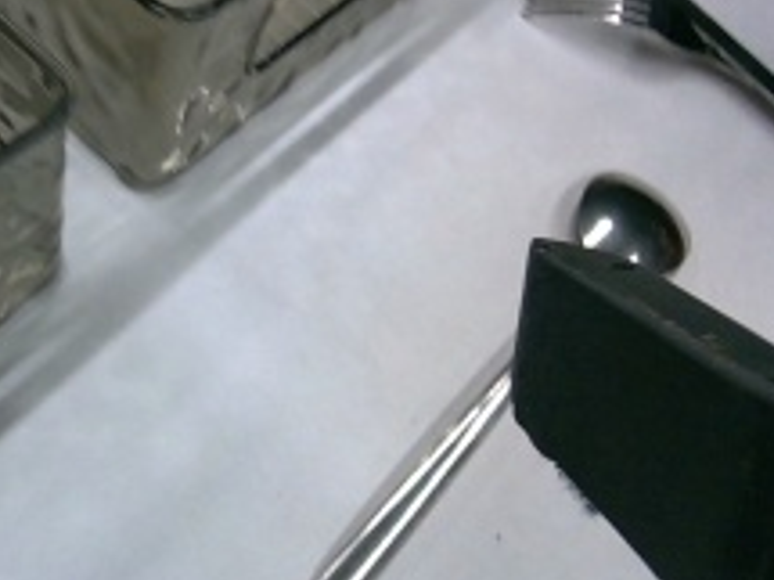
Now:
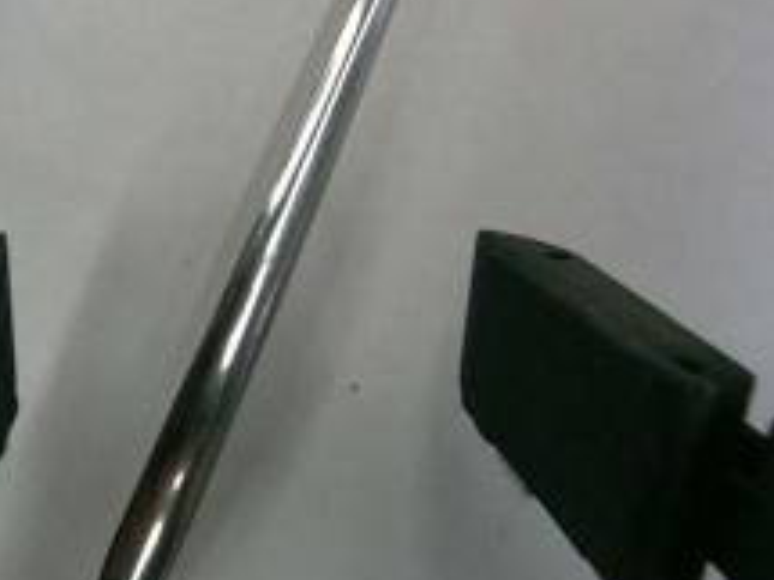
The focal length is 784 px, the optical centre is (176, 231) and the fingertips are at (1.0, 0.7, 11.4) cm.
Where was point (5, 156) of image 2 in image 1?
[325, 318]
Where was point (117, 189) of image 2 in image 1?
[383, 363]
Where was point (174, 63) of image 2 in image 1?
[434, 311]
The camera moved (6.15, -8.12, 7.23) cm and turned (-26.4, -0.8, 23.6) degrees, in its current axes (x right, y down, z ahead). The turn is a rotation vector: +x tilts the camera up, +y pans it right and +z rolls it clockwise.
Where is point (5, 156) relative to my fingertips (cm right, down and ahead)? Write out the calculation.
Match in image 1: (325, 318)
Lens distortion: small
Corrected for the turn = (325, 318) rotated by (26.4, 0.8, -23.6) degrees = (294, -123)
Parallax in x = 294 - 5 = 289 px
Pixels from centre = 294 - 176 = 118 px
Depth = (focal length * move right - pixels from centre * move ahead) / parallax = (784 * 6.15 - 118 * 7.23) / 289 = (4821.6 - 853.14) / 289 = 3968.46 / 289 = 13.7 cm
Right of the camera = (x - centre x) * depth / focal length = (5 - 176) * 13.7 / 784 = -3.0 cm
Down from the camera = (y - centre y) * depth / focal length = (156 - 231) * 13.7 / 784 = -1.3 cm
Offset = (right, down, depth) - fingertips = (-3.0, -1.3, 13.7) - (1.0, 0.7, 11.4) = (-4.0, -2.0, 2.3) cm
Between the fingers? no
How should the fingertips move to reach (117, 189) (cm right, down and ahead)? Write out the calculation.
Match in image 1: (383, 363)
Lens distortion: small
Corrected for the turn = (383, 363) rotated by (26.4, 0.8, -23.6) degrees = (367, -101)
Parallax in y = -101 - 189 = -290 px
Pixels from centre = -101 - 231 = -332 px
Depth = (focal length * move down - pixels from centre * move ahead) / parallax = (784 * (-8.12) - (-332) * 7.23) / (-290) = (-6366.08 - (-2400.36)) / (-290) = -3965.72 / (-290) = 13.7 cm
Right of the camera = (x - centre x) * depth / focal length = (117 - 176) * 13.7 / 784 = -1.0 cm
Down from the camera = (y - centre y) * depth / focal length = (189 - 231) * 13.7 / 784 = -0.7 cm
Offset = (right, down, depth) - fingertips = (-1.0, -0.7, 13.7) - (1.0, 0.7, 11.4) = (-2.0, -1.4, 2.3) cm
Between the fingers? no
